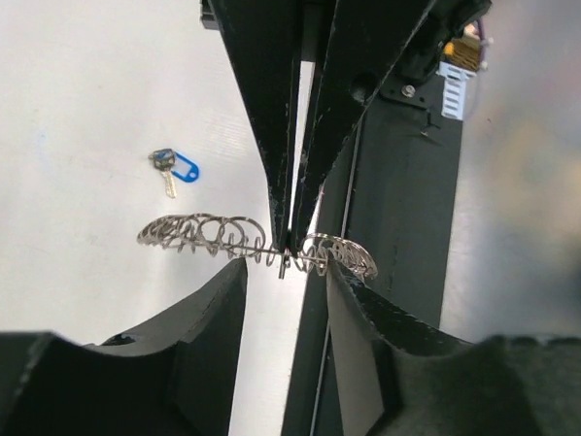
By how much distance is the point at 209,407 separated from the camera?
0.082 meters

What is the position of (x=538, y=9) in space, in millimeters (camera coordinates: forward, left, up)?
(539, -351, 295)

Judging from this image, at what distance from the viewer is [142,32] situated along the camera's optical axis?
42.2 cm

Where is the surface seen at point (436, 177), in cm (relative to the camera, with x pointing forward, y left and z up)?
(47.0, -18.0, 5.0)

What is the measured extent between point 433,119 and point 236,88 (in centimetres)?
24.5

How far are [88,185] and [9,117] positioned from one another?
0.340ft

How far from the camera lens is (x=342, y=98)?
10.9 centimetres

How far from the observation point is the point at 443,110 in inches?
19.15

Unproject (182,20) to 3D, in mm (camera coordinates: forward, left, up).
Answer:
(433, 123, 224)

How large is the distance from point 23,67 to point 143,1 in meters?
0.145

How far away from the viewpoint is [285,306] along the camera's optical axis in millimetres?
416

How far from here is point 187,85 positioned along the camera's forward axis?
42.5cm

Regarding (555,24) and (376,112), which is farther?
(555,24)

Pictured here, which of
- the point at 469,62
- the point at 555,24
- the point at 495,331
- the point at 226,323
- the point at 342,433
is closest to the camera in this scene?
the point at 226,323

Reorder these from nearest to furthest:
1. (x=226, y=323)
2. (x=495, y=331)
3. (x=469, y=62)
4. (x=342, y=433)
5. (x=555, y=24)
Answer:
(x=226, y=323)
(x=342, y=433)
(x=495, y=331)
(x=469, y=62)
(x=555, y=24)

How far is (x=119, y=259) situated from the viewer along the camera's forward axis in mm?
388

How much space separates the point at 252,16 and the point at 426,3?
0.040 meters

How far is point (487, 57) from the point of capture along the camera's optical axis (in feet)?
1.676

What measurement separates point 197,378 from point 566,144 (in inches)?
23.97

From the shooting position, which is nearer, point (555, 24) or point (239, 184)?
point (239, 184)

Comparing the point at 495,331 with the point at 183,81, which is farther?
the point at 495,331

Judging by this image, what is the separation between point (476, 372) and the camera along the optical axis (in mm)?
38

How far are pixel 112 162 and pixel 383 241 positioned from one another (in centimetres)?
31.1
